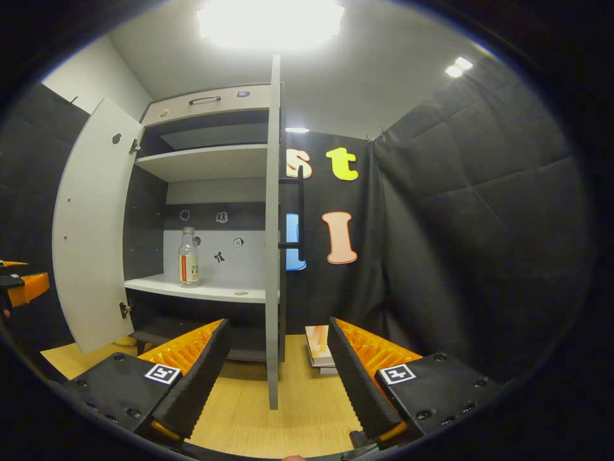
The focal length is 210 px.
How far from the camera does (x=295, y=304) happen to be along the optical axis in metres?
0.91

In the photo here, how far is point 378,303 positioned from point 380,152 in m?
1.03

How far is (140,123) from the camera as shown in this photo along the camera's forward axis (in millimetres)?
415

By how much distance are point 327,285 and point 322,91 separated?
60.74 inches

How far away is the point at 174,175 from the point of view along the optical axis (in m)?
0.64

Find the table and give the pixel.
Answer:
(253, 410)

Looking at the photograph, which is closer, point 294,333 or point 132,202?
point 132,202

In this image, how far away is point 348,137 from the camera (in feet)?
4.19

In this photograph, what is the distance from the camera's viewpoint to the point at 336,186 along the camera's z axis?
1128 millimetres

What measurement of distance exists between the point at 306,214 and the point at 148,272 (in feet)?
2.54

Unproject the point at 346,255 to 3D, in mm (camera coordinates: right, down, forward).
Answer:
(210, 143, 1039)

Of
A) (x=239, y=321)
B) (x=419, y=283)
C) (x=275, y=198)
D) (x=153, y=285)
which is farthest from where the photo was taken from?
(x=419, y=283)

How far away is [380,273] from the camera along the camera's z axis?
105.4cm

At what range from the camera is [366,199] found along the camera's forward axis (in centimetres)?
116.2

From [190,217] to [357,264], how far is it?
848 mm

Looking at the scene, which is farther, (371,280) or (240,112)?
(371,280)

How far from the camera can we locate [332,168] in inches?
45.72

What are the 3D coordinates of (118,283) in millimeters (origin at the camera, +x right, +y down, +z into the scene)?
(-543, 177, 381)
